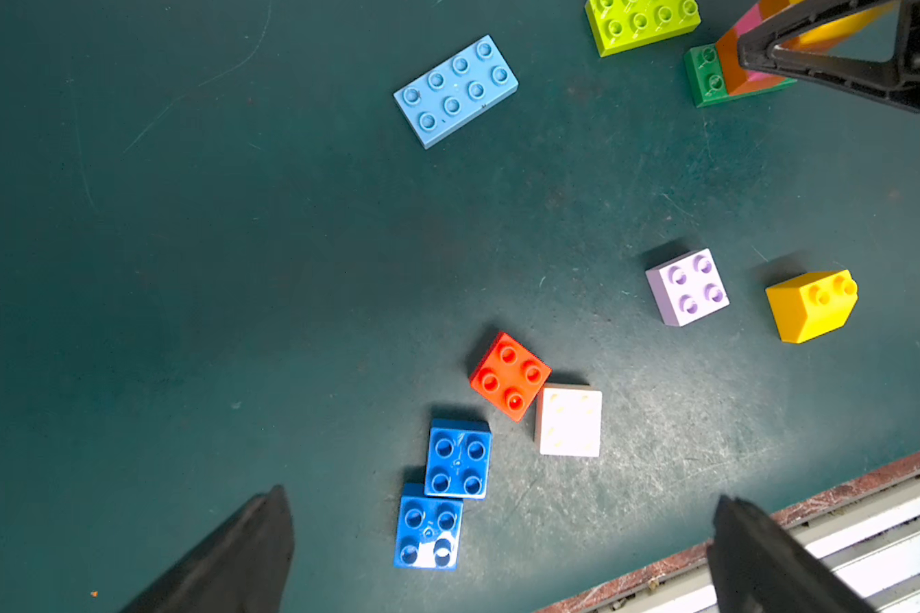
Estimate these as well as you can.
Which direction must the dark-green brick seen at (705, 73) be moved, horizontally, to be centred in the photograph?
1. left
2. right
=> 1.
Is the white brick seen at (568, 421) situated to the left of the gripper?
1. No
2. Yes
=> 1.
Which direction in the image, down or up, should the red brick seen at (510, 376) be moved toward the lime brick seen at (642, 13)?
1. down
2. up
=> 2.
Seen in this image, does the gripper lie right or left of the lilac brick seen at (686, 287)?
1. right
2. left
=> 2.
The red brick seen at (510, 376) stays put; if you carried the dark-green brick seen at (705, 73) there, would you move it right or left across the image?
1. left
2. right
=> 1.
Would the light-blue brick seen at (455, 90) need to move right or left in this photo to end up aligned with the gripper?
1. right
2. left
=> 1.
